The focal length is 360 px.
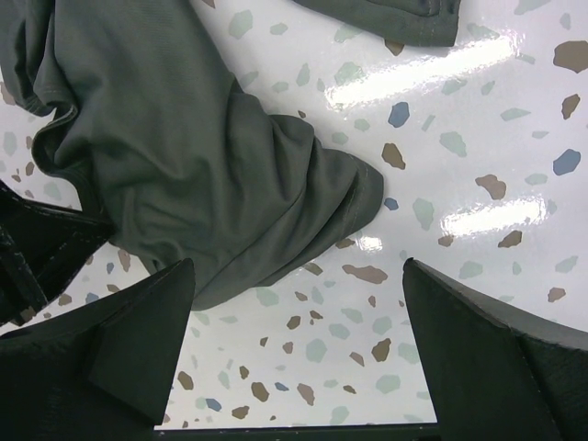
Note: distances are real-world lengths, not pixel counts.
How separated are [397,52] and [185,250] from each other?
0.656ft

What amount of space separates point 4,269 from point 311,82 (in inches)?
8.26

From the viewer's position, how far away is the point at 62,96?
9.46 inches

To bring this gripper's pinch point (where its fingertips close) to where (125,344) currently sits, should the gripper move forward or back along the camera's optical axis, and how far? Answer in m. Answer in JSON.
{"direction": "back", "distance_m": 0.058}

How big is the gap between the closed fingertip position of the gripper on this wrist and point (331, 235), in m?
0.093

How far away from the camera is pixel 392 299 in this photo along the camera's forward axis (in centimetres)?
25.3

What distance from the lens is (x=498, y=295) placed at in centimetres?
23.4

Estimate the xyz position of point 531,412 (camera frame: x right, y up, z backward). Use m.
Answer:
(0.044, -0.035, -0.068)

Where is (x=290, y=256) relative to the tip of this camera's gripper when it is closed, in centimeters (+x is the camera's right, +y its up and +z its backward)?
(-0.6, -0.2, -9.1)

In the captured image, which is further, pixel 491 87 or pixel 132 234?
pixel 132 234

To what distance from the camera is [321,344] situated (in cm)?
27.6

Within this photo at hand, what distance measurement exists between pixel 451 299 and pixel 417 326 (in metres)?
0.034

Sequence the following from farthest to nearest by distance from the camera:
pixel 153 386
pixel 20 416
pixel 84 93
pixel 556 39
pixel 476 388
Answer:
1. pixel 84 93
2. pixel 556 39
3. pixel 153 386
4. pixel 476 388
5. pixel 20 416

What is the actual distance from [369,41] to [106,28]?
0.165m

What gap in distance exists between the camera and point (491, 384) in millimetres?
82

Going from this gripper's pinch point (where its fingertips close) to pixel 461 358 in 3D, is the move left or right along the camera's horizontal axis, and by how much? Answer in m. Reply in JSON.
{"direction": "right", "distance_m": 0.045}

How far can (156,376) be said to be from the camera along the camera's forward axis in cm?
11.0

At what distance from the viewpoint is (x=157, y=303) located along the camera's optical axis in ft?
0.365

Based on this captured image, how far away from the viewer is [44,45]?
0.809 ft

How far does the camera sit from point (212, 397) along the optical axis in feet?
1.035

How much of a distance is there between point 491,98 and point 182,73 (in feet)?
0.606

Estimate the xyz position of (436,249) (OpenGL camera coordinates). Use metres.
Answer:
(0.089, -0.015, -0.238)

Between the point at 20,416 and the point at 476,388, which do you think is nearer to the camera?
the point at 20,416

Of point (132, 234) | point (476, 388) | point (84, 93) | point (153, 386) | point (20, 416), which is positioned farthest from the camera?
point (132, 234)

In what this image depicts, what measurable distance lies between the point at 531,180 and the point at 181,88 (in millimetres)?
218

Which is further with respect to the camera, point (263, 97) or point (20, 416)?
point (263, 97)

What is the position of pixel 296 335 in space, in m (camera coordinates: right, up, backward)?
(-0.004, -0.085, -0.280)
